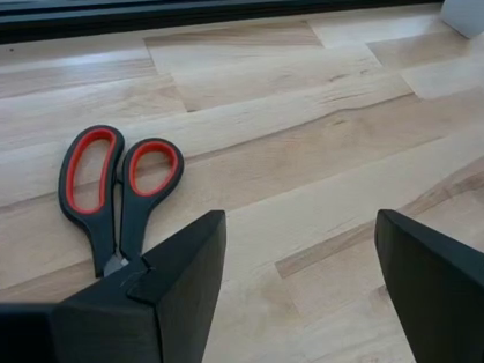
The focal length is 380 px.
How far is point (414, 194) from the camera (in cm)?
31.4
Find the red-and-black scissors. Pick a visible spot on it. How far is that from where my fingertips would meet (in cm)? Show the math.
Where the fingertips would meet: at (304, 223), depth ≈ 11.0 cm
Red-and-black scissors: at (94, 220), depth ≈ 22.1 cm
Ahead = object depth − fingertip depth = 22.1 − 11.0 = 11.1 cm
Right of the fingertips ≈ -11.4 cm
Down from the fingertips ≈ 1.8 cm
Straight-line distance = √(ahead² + right² + down²) = √(11.1² + (-11.4)² + 1.8²) = 16.0 cm
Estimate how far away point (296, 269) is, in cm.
24.9
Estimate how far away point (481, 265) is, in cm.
7.1
